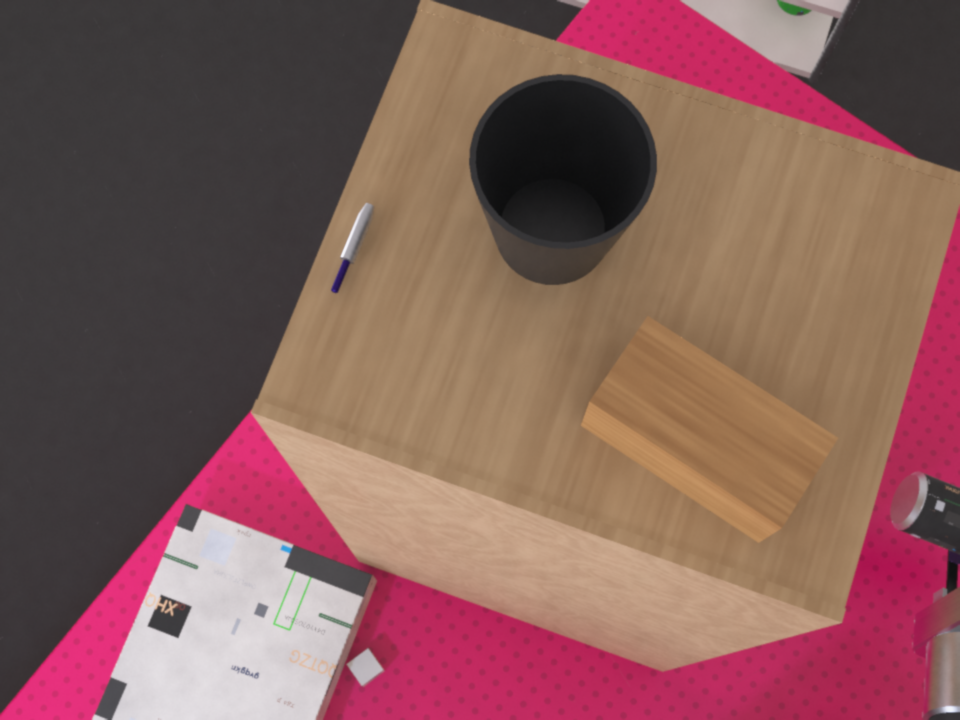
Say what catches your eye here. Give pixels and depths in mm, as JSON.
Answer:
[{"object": "plug", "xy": [354, 243], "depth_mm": 690}, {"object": "block", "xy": [707, 431], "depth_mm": 620}]

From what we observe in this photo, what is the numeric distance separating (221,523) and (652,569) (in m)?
0.64

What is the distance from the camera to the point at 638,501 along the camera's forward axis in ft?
2.18

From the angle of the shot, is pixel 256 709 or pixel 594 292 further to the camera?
pixel 256 709

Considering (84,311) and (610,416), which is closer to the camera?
(610,416)

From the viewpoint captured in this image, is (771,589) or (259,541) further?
(259,541)

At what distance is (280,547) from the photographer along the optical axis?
1.24 metres

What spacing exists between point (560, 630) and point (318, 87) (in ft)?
3.90

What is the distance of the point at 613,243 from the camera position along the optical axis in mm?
636

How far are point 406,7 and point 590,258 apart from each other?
1.65 metres

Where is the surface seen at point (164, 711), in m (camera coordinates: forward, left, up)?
(1.205, 0.280, -0.312)

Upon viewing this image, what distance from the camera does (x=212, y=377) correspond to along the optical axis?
203.3 cm

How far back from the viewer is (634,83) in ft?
2.37

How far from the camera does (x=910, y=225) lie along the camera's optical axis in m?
0.70

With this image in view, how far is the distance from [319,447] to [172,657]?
59.0 cm

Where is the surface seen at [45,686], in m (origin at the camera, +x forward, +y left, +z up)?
(1.267, 0.406, -0.305)

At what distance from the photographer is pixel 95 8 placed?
2.19 metres

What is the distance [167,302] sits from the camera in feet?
6.77
